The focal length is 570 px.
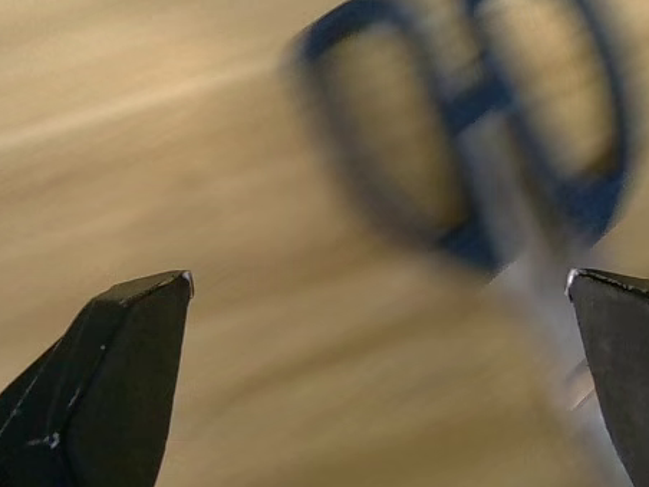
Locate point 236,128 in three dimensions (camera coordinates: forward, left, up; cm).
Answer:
(15.3, 2.4, 3.1)

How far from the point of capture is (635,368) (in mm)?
82

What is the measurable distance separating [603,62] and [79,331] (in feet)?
0.477

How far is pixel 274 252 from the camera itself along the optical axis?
143 millimetres

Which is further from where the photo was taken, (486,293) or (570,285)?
(486,293)

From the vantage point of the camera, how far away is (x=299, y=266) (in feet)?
0.463

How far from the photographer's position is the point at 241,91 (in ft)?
0.510

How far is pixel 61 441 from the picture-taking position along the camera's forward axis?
0.060 meters

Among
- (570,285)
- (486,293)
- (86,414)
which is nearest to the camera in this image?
(86,414)

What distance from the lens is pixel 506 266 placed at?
137 mm

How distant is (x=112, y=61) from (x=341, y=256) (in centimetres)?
8.7

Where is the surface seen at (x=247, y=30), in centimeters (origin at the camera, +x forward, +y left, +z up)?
(15.9, 2.2, 6.0)

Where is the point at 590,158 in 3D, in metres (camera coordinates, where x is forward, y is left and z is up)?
(0.143, -0.068, 0.022)

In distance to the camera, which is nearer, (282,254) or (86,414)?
(86,414)

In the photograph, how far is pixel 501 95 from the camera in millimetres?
149

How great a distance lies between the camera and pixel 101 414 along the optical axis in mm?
68

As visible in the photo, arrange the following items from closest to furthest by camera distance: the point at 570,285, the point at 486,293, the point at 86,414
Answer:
the point at 86,414, the point at 570,285, the point at 486,293

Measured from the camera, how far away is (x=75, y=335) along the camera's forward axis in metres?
0.074

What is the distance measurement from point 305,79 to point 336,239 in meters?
0.046

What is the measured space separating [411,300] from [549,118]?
6.1cm

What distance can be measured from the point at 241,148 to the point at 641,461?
0.114 m
